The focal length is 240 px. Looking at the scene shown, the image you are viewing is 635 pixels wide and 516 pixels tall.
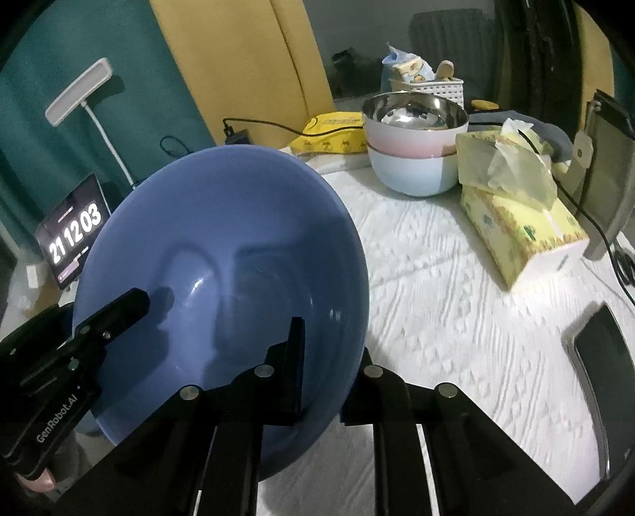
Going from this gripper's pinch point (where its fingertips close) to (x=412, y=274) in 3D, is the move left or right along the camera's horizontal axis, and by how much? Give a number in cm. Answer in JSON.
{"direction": "right", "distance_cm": 8.3}

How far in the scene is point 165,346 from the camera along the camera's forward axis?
13.6 centimetres

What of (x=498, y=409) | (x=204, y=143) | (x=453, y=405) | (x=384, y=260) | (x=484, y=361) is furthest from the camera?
(x=204, y=143)

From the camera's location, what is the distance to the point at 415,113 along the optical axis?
0.751 ft

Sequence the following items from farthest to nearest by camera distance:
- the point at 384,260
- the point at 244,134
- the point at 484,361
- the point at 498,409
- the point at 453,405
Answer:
the point at 244,134
the point at 384,260
the point at 484,361
the point at 498,409
the point at 453,405

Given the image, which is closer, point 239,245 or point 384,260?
point 239,245

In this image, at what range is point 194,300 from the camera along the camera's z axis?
0.511 ft

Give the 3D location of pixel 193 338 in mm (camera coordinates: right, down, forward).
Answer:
(-83, 55, 147)

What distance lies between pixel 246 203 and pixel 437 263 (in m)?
0.164

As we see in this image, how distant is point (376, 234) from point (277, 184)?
0.474 ft

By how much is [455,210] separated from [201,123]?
1.420ft

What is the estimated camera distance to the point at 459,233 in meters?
0.210

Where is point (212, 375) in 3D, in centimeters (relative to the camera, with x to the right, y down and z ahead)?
(-6.8, 7.8, 13.9)

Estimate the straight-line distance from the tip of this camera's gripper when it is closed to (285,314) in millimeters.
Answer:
23

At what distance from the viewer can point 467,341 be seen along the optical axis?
14.5 centimetres

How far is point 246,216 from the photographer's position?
5.69 inches

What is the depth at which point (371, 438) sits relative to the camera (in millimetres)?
123

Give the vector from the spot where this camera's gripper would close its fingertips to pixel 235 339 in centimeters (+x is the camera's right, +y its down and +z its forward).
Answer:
(-5.2, 1.6, 1.8)

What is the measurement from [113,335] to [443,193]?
1.070 ft

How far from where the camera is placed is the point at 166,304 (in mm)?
147

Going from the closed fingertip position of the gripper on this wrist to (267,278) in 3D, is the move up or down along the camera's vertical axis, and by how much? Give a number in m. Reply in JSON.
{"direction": "up", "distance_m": 0.024}

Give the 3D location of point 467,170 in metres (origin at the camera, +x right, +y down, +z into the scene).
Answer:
(0.132, -0.076, 0.171)

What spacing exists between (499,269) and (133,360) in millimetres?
283

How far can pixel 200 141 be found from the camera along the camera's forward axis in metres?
0.383

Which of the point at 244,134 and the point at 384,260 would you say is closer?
the point at 384,260

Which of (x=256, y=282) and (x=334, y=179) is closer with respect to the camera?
(x=256, y=282)

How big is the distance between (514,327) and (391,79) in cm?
37.6
